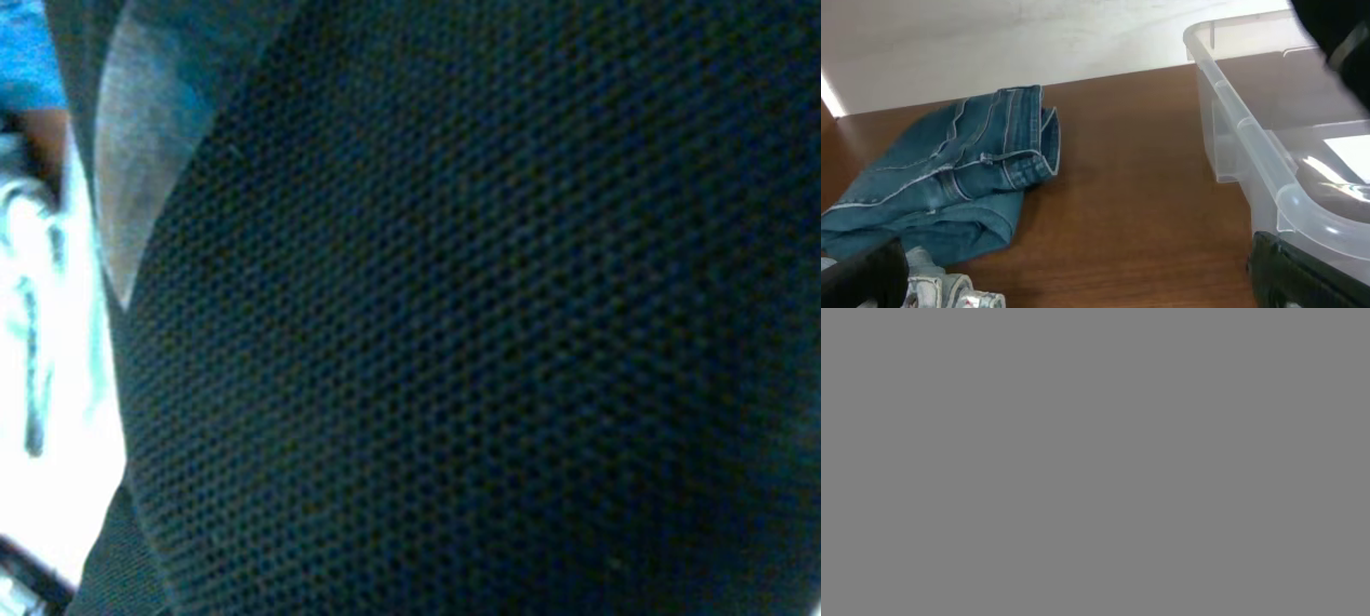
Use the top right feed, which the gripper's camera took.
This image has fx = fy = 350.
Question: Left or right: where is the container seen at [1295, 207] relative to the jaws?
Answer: right

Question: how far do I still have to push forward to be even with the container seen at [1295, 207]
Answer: about 34mm

